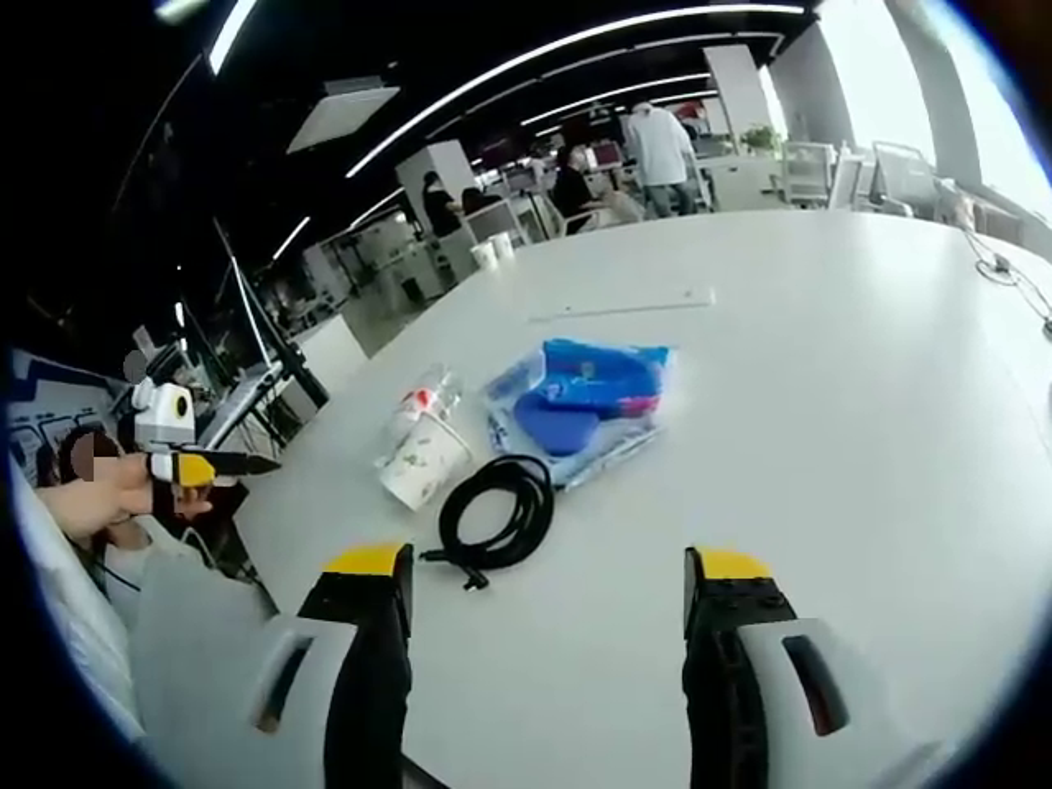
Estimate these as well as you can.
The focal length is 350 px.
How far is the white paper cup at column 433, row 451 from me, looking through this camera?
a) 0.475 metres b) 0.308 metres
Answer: b) 0.308 metres
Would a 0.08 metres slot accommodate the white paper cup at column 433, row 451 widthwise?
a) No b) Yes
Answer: b) Yes
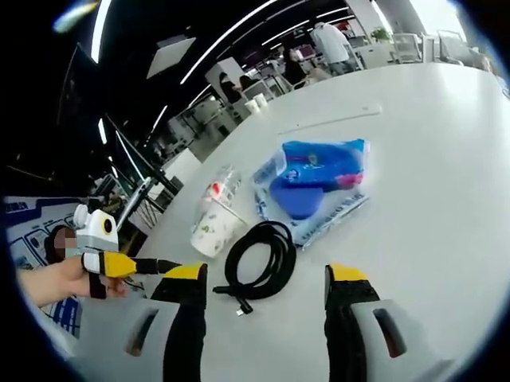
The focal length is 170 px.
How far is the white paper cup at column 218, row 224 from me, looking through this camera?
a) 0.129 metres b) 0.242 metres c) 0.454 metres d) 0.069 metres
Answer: b) 0.242 metres
